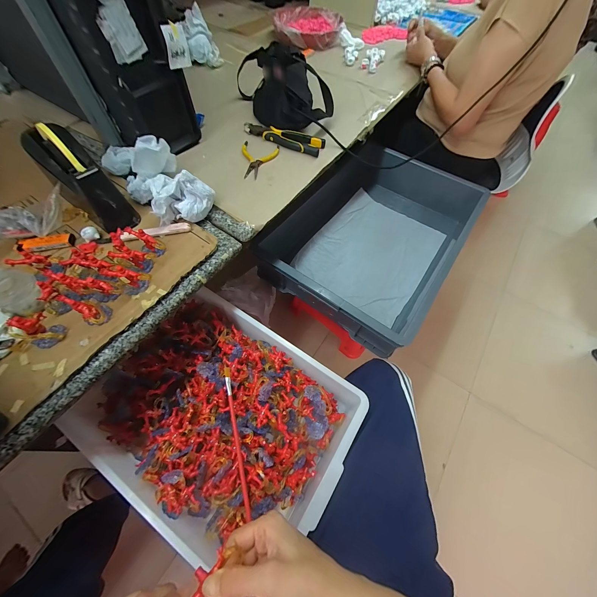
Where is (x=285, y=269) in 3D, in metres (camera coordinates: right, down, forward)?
(-0.030, -0.068, 0.612)

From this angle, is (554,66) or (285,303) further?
(285,303)

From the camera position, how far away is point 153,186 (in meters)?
0.428

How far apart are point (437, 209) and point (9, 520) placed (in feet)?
6.472

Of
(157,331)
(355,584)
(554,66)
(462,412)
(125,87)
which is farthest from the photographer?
(462,412)

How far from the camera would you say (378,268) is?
0.777 meters

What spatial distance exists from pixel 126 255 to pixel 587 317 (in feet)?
6.357

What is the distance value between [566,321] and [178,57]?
1851mm

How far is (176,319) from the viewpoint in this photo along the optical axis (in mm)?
633

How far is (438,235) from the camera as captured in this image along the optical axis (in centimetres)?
85.4

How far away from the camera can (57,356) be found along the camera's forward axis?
36.1 cm

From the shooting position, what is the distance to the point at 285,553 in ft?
0.779

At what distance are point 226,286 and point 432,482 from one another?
1.198m

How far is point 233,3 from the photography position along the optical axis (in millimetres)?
1254

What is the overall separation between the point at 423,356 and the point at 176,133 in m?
1.144

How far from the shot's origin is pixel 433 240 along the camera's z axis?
0.841 m

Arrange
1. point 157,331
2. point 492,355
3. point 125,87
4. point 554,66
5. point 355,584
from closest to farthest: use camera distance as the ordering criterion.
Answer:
point 355,584, point 125,87, point 157,331, point 554,66, point 492,355

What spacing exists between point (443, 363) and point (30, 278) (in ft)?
4.311

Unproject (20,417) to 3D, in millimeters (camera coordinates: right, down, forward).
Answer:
(-349, 150, 327)

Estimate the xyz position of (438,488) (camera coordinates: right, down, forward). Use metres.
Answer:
(0.508, 0.690, 0.947)

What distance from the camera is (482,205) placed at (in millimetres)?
750

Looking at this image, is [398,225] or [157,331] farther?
[398,225]

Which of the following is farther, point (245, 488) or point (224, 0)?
point (224, 0)
